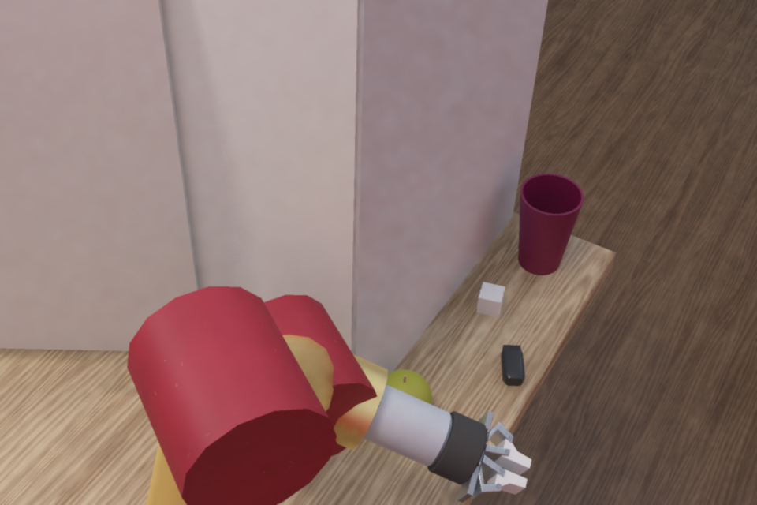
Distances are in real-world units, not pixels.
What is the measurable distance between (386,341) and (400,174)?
0.233 metres

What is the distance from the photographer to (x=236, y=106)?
933 millimetres

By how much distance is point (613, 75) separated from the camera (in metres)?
3.248

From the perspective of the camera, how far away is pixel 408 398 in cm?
96.5

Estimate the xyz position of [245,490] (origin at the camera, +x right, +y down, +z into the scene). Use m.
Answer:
(-0.086, 0.154, 0.680)

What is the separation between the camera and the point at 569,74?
324.4cm

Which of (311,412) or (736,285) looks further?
(736,285)

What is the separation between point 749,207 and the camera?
111.33 inches

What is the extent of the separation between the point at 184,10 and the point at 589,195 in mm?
2087

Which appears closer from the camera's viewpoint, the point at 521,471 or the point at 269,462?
the point at 269,462

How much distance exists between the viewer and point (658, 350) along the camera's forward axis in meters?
2.460

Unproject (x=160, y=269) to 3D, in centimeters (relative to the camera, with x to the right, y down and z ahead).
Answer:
(-23.3, 1.8, 112.1)

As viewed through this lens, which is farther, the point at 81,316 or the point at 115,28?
the point at 81,316

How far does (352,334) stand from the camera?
1057 millimetres

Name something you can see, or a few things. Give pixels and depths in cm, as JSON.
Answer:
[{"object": "block", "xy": [490, 299], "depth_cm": 125.8}, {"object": "plug", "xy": [512, 365], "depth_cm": 119.8}]

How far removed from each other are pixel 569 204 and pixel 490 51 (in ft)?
0.968

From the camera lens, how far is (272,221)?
100.9cm

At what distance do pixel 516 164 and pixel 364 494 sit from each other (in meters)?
0.468
